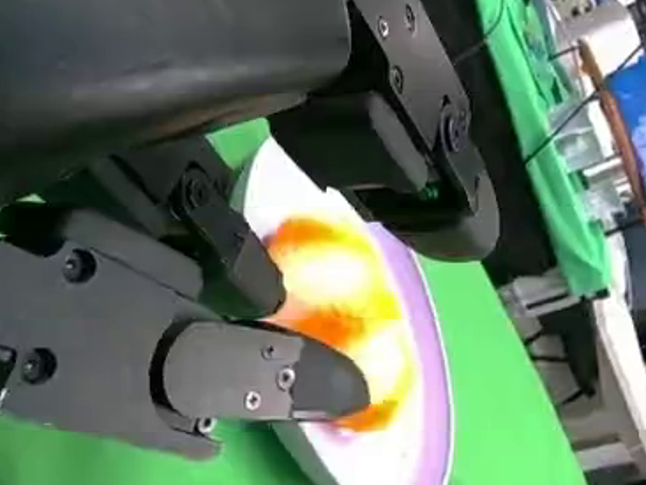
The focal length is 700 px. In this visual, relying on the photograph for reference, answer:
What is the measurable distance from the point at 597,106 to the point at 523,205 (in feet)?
0.707

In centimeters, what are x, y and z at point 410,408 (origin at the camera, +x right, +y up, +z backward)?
(5.0, -9.4, -39.0)

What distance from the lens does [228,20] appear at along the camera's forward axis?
0.079 meters

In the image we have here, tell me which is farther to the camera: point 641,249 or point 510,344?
point 641,249

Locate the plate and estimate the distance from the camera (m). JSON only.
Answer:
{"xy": [412, 457], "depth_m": 0.365}

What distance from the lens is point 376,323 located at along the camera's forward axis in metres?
0.287

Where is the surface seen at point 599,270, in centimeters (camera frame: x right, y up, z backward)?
(42.8, -4.4, -105.4)

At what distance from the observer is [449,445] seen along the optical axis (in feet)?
1.224

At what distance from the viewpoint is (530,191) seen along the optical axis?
1.022 meters

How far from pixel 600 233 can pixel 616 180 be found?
112 millimetres

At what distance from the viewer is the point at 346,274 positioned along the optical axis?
0.288 meters

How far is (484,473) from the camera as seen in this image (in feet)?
1.591

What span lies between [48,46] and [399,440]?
335 mm

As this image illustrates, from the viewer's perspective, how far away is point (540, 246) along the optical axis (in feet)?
3.491

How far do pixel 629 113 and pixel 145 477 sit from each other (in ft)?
3.521

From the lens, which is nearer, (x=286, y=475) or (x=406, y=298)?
(x=286, y=475)

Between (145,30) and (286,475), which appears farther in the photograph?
(286,475)

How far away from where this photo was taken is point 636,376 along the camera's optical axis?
137.7 centimetres
